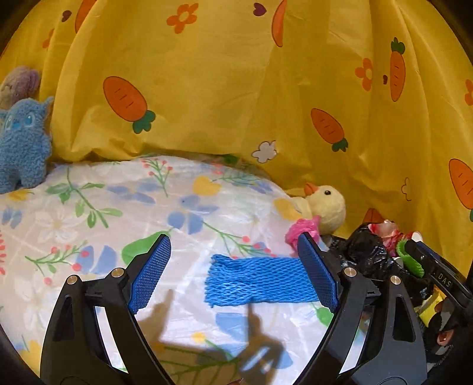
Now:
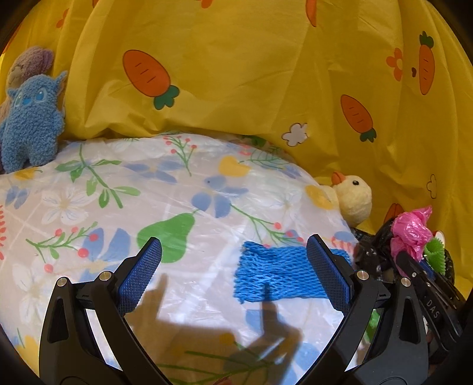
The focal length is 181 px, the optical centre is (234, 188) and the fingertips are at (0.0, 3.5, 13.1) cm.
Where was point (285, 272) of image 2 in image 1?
[250, 280]
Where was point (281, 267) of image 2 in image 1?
[246, 276]
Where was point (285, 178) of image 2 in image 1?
[254, 194]
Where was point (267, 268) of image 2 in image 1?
[233, 276]
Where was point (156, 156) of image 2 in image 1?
[136, 179]
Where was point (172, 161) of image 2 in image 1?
[150, 183]
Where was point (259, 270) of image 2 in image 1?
[226, 279]
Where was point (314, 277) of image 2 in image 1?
[278, 284]
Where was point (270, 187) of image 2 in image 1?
[240, 204]
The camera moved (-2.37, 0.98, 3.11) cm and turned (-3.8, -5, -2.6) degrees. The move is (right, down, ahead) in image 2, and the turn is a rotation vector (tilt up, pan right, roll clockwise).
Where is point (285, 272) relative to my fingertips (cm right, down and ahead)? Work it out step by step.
Same point in image 1: (250, 280)
Lens distortion: too large to triangulate
Depth by eye ≈ 17.7 cm
Right of the camera ≈ 5.7 cm
Down from the camera ≈ 9.1 cm
Offset = (right, down, depth) − fingertips = (5.7, 9.1, 17.7) − (0.0, 3.5, 13.1) = (5.7, 5.6, 4.6) cm
Between the fingers? no
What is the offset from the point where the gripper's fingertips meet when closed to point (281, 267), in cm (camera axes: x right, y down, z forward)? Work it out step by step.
Same point in image 1: (246, 276)
Lens distortion: too large to triangulate
Depth by eye ≈ 18.2 cm
Right of the camera ≈ 5.3 cm
Down from the camera ≈ 8.7 cm
Offset = (right, down, depth) − fingertips = (5.3, 8.7, 18.2) − (0.0, 3.5, 13.1) = (5.3, 5.2, 5.1) cm
Between the fingers? no
